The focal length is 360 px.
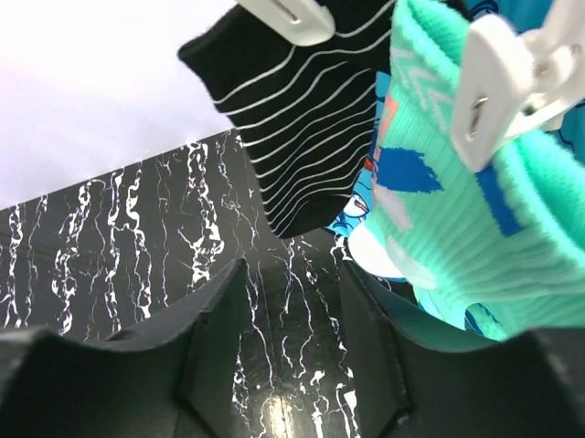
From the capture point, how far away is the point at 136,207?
621 millimetres

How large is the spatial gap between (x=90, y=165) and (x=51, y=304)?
9.81 inches

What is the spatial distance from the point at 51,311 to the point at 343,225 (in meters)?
0.514

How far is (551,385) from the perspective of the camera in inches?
1.27

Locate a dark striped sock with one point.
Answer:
[292,137]

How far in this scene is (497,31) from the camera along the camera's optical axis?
0.217 ft

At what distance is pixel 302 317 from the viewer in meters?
0.485

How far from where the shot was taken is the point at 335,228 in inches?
19.45

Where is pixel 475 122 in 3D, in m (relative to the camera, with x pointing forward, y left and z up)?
(0.084, -0.043, 0.024)

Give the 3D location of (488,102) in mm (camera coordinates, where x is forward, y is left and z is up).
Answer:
(75, -41, 26)

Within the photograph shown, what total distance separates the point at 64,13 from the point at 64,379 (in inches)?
18.74

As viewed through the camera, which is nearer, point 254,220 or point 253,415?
point 253,415

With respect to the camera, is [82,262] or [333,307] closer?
[333,307]

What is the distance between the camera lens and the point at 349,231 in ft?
1.535

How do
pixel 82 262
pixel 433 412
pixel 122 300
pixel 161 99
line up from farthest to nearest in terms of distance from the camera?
pixel 82 262 > pixel 122 300 > pixel 161 99 > pixel 433 412

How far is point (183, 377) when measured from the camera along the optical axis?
7.1 cm

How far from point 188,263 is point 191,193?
0.391 feet

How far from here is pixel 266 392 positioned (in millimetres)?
467

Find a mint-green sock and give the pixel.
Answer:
[457,210]
